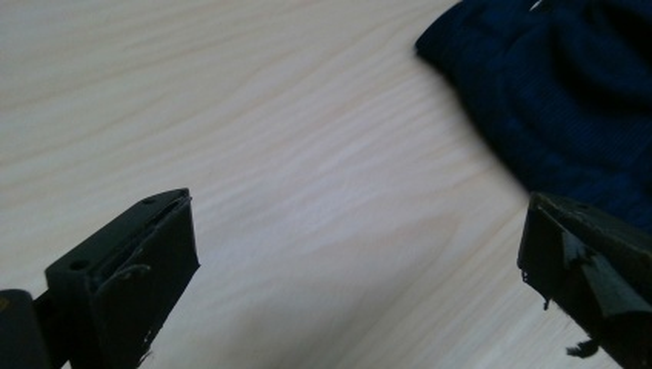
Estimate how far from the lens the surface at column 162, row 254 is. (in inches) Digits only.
2.9

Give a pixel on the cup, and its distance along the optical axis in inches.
Not in view.

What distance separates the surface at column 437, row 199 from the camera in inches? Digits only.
6.3

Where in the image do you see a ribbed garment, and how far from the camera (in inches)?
column 568, row 99, 6.8 inches

